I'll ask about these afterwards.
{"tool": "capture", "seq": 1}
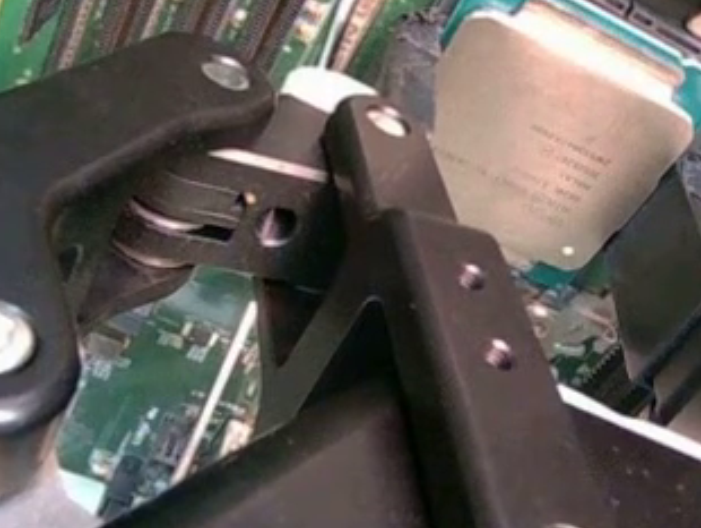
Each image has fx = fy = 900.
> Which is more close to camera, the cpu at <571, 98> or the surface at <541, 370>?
surface at <541, 370>
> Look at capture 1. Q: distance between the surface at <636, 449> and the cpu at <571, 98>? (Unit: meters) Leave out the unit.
0.069
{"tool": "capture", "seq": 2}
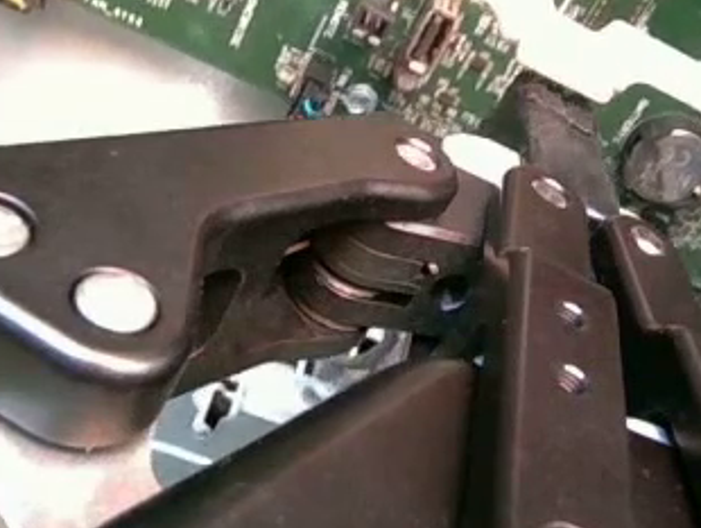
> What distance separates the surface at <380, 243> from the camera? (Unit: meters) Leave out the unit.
0.110
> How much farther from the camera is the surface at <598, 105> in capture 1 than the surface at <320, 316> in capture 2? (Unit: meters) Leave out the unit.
0.021
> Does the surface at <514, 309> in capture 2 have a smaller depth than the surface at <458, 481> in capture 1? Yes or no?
No
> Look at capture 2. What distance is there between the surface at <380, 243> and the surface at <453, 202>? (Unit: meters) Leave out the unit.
0.015
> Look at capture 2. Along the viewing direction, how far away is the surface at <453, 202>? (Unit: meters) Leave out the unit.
0.119
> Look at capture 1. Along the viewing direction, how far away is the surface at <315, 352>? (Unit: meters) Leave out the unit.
0.099
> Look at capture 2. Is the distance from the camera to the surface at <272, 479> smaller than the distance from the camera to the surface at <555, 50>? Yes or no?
Yes
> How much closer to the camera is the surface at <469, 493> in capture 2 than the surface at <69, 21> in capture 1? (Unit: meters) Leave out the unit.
0.073
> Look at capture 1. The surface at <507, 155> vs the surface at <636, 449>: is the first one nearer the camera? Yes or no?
No
